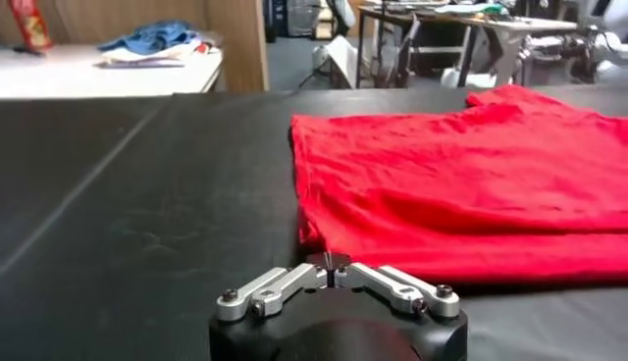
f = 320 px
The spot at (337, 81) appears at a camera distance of 338 centimeters.
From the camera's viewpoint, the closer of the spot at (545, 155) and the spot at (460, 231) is the spot at (460, 231).
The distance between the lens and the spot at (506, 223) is 27 centimeters.
